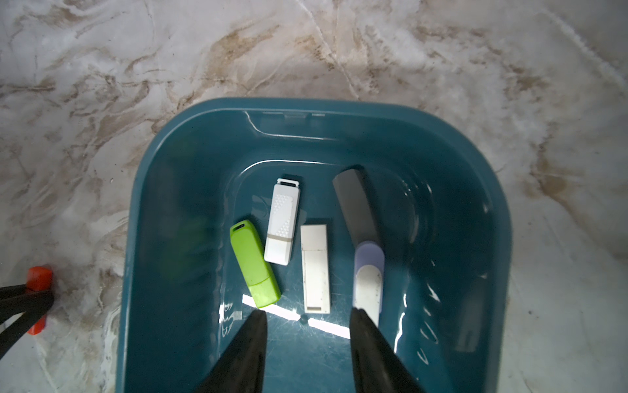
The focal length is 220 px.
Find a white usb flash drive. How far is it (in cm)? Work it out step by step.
Pixel: (284, 203)
Edge pixels: (269, 219), (295, 223)
Apparent size = √((295 − 269)² + (223 − 219)²) = 26 px
Real size ≈ 1.8 cm
Distance = focal length × real size / apparent size = 220 × 1.8 / 26 = 15.2 cm
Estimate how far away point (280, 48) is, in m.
0.162
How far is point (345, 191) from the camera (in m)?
0.146
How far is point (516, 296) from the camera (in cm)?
13.7
